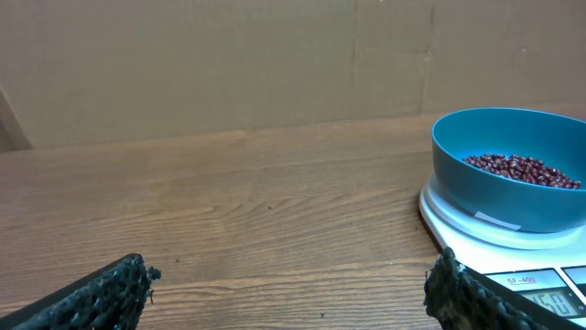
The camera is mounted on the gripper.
Still short of the bowl seen at [526, 206] after the jaws advance 70 millimetres straight ahead?
(a) No (b) Yes

b

Still short of the white kitchen scale seen at [534, 261] after the jaws advance 50 millimetres straight ahead?
(a) Yes (b) No

a

Still short of the display seen at [550, 299] after the jaws advance 170 millimetres straight ahead?
(a) No (b) Yes

a

Estimate the sideways and vertical offset of the display seen at [550, 299] from the gripper's line of sight.
(a) right: 204 millimetres, then up: 125 millimetres (b) left: 204 millimetres, then down: 125 millimetres (c) right: 204 millimetres, then down: 125 millimetres (d) left: 204 millimetres, then up: 125 millimetres

c

The gripper must shift which way to line up with the bowl seen at [526, 206], left or right?
(a) left (b) right

b

